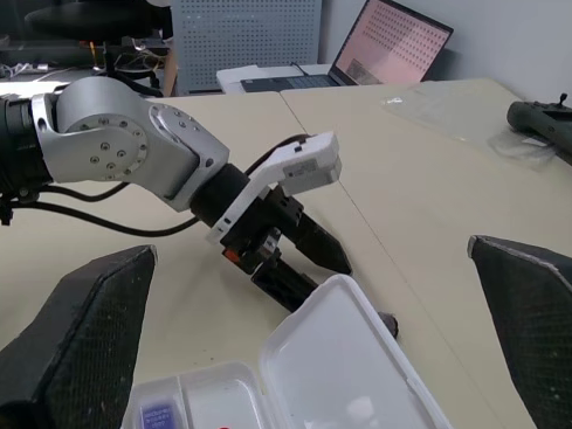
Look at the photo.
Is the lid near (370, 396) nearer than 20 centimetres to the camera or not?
No
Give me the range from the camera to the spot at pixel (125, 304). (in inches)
Approximately 3.3 inches.
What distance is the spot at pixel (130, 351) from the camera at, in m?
Somewhere near 0.086 metres.
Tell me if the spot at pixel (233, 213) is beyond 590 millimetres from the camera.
No
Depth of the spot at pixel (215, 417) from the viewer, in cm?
Maybe 29.1 centimetres.
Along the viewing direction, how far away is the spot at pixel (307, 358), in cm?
It's 28.7 centimetres away.
